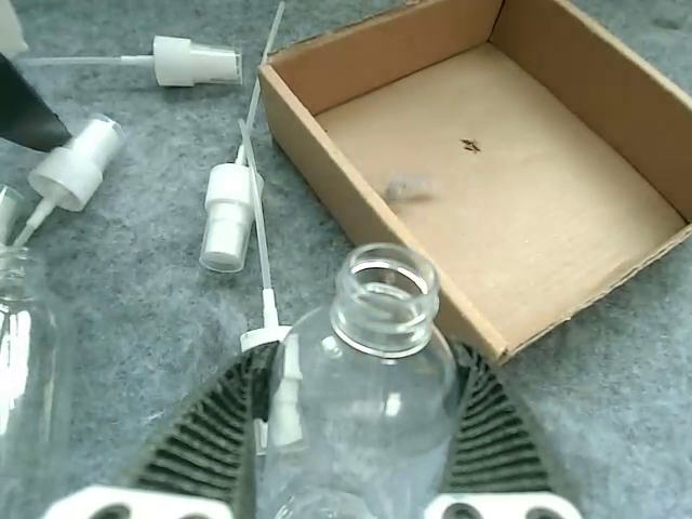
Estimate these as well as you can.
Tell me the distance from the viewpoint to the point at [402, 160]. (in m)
0.242 m

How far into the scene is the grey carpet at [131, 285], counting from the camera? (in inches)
7.9 in

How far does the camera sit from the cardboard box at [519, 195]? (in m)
0.238 m

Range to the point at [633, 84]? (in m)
0.234 m

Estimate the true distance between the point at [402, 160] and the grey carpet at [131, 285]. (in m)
0.136 m

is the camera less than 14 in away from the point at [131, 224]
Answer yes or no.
yes

